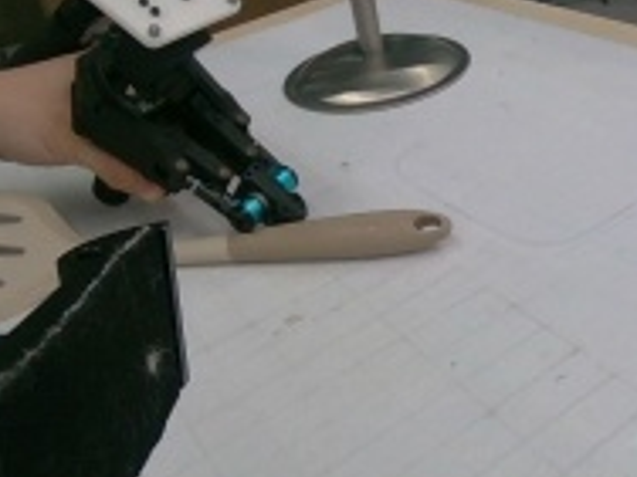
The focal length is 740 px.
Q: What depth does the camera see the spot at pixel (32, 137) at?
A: 41.3 cm
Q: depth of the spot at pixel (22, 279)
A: 40.4 cm
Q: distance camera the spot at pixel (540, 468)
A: 24.9 cm
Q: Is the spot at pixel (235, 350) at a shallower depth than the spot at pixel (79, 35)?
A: yes
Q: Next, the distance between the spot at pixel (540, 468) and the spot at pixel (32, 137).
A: 31.1 cm
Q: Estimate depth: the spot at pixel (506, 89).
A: 51.1 cm
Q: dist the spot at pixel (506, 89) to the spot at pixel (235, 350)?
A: 28.7 cm
